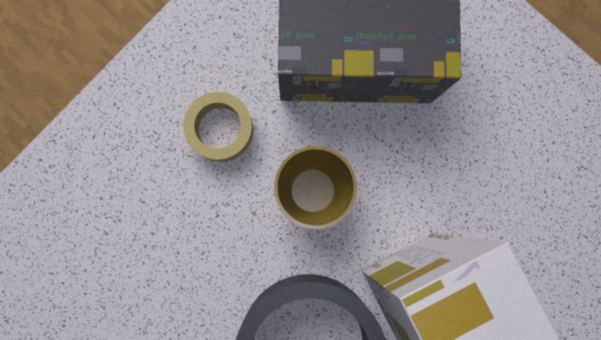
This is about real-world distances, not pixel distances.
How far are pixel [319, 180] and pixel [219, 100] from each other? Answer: around 3.5 inches
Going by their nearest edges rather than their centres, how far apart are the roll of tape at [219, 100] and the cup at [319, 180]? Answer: around 1.3 inches
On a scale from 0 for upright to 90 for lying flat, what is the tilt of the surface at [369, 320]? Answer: around 90 deg
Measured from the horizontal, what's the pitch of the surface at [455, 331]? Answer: around 0 deg
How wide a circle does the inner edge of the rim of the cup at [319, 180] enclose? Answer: around 1.9 inches
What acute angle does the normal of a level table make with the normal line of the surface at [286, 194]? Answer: around 73 deg
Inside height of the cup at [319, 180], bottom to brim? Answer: around 1.7 inches
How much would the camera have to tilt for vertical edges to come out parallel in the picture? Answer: around 85 deg
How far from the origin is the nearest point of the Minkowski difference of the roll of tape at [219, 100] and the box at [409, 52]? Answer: around 1.0 inches
